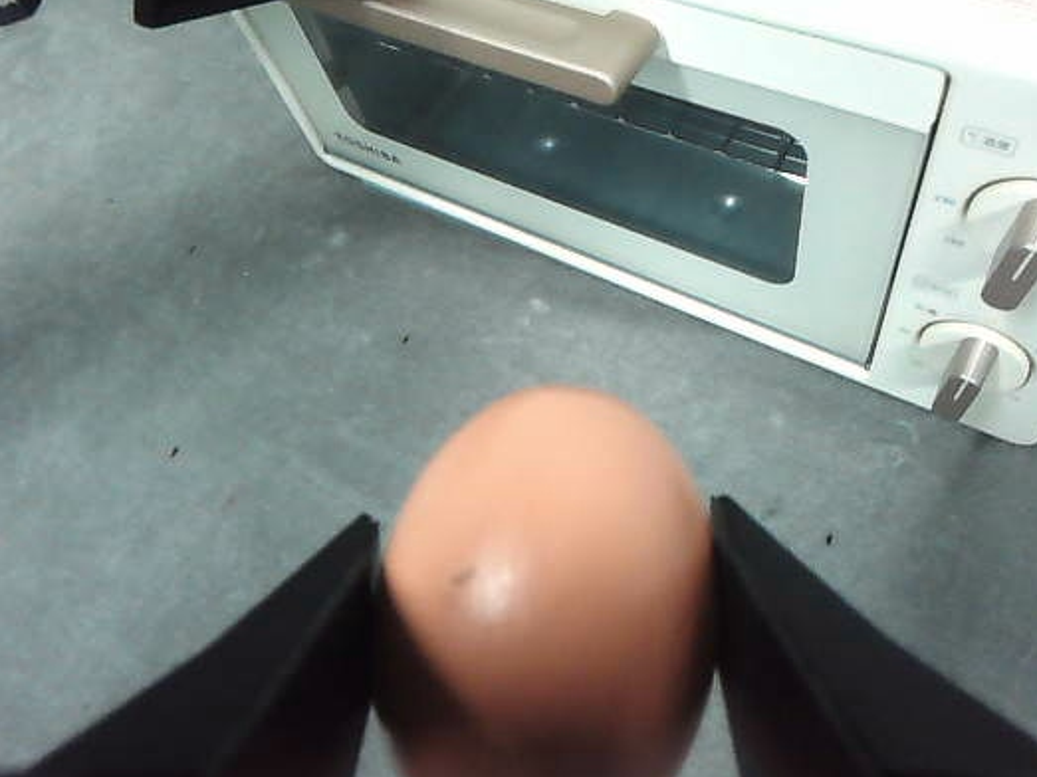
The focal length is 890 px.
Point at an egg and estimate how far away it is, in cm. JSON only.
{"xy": [548, 593], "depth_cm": 9.0}
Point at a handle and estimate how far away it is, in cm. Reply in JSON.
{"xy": [587, 56], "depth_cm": 25.1}
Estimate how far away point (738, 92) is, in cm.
26.4
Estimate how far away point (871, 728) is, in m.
0.071
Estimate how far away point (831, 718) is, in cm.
7.4
